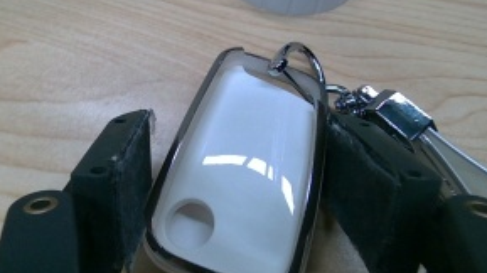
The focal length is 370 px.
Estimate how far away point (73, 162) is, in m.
0.111
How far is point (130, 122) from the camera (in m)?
0.088
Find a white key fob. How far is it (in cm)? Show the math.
Location: (240, 179)
Edges: (169, 151), (320, 185)
Span in pixels = √((320 − 169)² + (185 − 151)²) = 155 px
Actual span ≈ 4.0 cm
Depth = focal length × actual span / span in pixels = 370 × 4.0 / 155 = 9.5 cm
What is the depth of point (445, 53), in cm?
13.1
